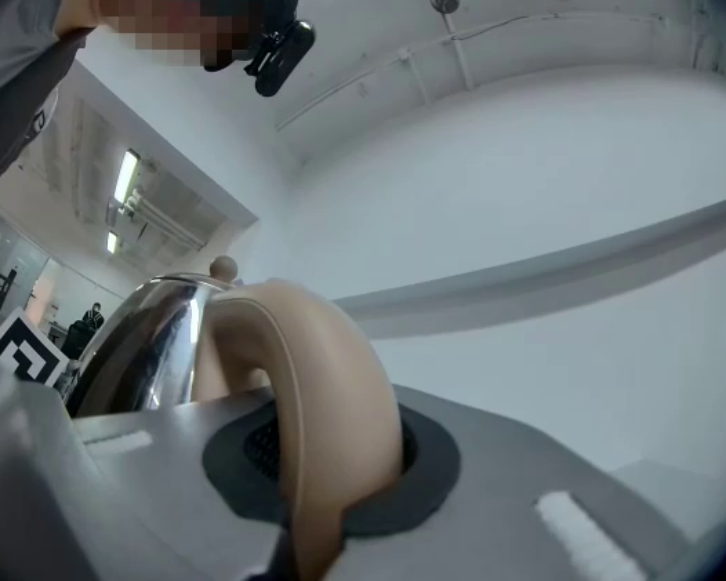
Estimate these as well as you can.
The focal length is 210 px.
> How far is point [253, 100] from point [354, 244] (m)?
My estimate is 1.789 meters.
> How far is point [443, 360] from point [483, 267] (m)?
My estimate is 0.375 meters.
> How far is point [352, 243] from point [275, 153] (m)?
My estimate is 1.327 meters.
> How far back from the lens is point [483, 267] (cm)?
The camera is 67.4 centimeters from point [483, 267].
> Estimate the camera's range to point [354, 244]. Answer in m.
I'd estimate 1.014 meters.
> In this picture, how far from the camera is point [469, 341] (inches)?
29.5 inches or so.
